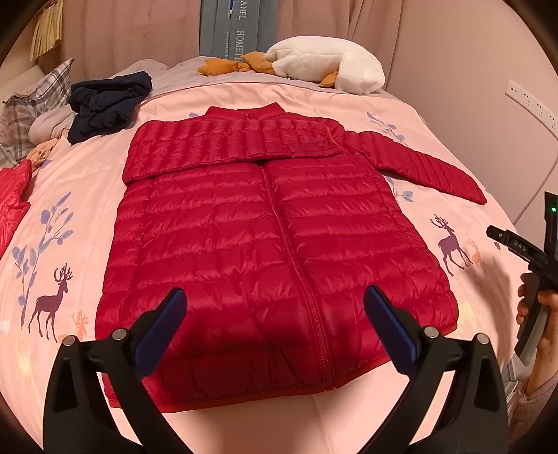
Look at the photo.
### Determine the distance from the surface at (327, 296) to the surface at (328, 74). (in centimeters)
79.4

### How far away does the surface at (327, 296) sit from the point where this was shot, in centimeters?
16.6

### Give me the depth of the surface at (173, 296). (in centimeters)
9.5

